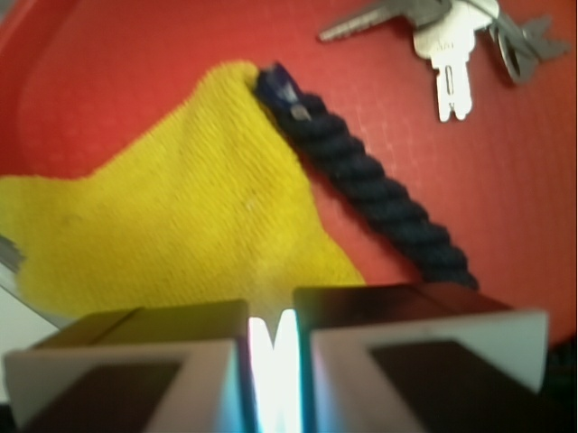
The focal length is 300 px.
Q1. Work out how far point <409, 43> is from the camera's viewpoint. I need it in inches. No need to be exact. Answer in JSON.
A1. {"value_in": 4}

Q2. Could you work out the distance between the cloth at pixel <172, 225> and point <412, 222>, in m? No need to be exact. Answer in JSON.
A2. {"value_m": 0.08}

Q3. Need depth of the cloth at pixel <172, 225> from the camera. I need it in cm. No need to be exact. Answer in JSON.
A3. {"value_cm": 10}

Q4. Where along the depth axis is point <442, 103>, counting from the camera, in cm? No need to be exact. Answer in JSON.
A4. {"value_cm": 11}

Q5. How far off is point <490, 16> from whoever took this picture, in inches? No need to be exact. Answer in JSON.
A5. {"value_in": 4}

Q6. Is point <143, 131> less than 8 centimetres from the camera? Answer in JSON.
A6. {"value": false}

